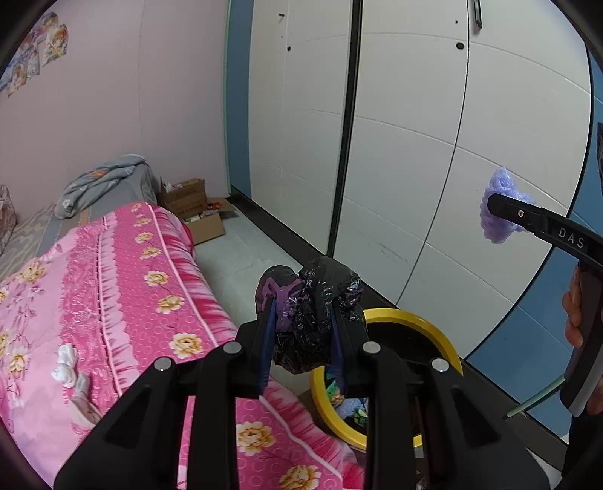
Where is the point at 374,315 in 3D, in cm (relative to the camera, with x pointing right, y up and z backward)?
(13.5, -13.3, -40.8)

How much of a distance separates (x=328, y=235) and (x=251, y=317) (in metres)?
0.516

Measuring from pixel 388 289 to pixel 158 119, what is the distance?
166.9 centimetres

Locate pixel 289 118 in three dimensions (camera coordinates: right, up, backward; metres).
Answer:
(-0.060, 0.570, -0.937)

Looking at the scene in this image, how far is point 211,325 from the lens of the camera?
0.345m

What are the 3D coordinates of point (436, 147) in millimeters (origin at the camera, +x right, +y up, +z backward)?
(365, 266, -517)

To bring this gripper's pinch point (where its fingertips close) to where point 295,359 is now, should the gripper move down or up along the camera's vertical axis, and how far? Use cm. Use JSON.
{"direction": "down", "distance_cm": 2.6}

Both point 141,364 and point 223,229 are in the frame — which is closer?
point 141,364

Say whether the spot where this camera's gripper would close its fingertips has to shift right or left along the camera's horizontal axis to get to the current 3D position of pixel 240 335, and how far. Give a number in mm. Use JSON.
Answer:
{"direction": "left", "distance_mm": 26}

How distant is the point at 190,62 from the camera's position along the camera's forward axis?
1045 millimetres

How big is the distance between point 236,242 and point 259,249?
0.557 ft

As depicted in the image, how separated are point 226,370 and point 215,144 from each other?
5.795 ft

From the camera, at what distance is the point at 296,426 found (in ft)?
0.748

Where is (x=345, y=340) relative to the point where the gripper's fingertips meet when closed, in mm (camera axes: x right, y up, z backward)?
(16, -1, 50)

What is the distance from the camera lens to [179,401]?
0.057m

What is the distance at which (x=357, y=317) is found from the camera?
10.6 cm

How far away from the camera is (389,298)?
85.7 centimetres

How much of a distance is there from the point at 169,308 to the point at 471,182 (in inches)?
28.88

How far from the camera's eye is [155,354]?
0.860ft

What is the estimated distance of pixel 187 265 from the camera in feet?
1.535

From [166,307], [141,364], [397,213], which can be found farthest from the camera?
[397,213]

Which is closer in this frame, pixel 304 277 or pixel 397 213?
pixel 304 277

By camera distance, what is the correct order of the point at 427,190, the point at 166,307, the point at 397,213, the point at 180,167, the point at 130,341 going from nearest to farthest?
the point at 130,341 < the point at 166,307 < the point at 427,190 < the point at 397,213 < the point at 180,167

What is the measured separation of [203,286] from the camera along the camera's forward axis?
1.433 feet

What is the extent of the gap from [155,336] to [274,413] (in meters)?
0.214

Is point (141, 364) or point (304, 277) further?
point (141, 364)

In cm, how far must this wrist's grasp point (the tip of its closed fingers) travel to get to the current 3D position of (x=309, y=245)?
104.8
